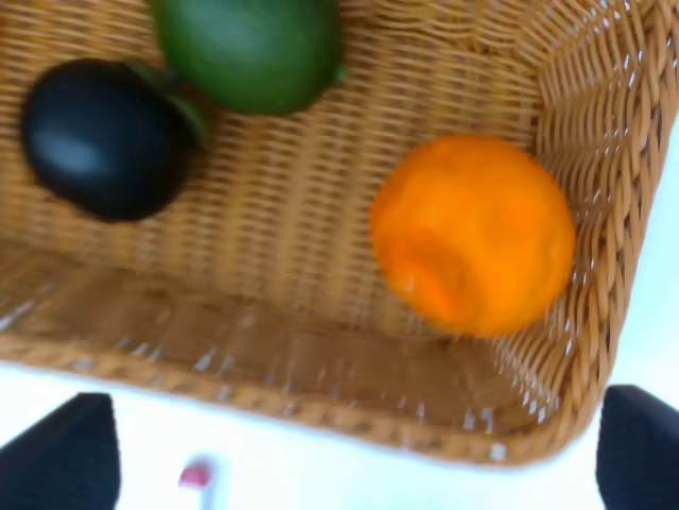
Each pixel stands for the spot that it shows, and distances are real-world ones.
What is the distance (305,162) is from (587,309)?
0.457 ft

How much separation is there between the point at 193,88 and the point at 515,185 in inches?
5.33

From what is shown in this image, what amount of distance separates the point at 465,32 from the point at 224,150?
4.77 inches

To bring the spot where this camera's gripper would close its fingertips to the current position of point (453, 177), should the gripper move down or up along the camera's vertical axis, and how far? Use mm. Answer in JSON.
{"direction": "up", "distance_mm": 60}

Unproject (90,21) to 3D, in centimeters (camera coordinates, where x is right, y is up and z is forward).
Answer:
(-11.2, 10.8, 29.3)

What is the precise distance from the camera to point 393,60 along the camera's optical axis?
295mm

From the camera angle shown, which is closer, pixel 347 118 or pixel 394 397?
pixel 394 397

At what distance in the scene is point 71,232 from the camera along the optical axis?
11.82 inches

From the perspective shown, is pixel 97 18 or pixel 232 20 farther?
pixel 97 18

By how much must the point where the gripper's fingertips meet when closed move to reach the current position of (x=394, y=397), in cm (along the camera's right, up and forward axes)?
(1.7, -2.2, 12.5)

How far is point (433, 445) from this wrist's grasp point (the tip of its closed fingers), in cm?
11.6

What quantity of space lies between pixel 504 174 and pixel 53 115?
160mm

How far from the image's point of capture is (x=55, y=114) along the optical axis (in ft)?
0.739

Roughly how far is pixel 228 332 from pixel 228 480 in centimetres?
9.9

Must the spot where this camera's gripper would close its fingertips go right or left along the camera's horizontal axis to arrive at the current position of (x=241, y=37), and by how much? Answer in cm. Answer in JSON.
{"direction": "left", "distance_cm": 3.9}

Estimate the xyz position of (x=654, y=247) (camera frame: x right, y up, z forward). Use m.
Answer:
(0.153, 0.006, 0.312)

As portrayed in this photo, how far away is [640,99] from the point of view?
0.729 feet

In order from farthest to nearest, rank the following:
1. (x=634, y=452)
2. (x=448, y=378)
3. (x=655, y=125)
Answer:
(x=448, y=378) → (x=655, y=125) → (x=634, y=452)

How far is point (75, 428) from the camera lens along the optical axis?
0.337ft

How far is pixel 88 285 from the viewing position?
27.7cm

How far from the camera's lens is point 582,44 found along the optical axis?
26.1 cm

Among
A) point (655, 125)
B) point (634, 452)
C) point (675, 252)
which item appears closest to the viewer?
point (634, 452)

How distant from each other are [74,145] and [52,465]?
0.156 meters

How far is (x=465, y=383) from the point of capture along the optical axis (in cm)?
26.6

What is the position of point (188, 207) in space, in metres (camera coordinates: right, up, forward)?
(-0.070, 0.024, 0.299)

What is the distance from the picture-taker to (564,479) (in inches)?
12.60

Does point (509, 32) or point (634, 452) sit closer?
point (634, 452)
